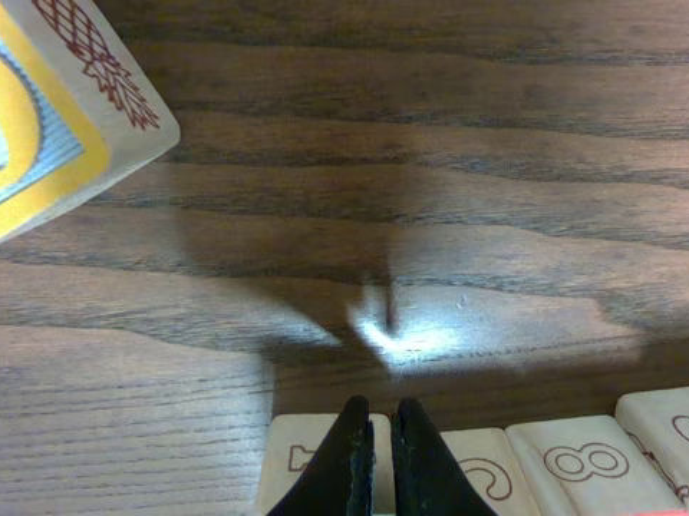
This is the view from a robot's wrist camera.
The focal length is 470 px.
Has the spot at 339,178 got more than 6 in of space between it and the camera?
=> no
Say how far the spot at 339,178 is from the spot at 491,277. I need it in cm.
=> It's about 4.1 cm.
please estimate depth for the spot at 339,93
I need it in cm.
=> The camera is 9.1 cm from the spot at 339,93.
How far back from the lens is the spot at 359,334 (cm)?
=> 10.9 cm.
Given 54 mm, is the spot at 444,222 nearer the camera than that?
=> no
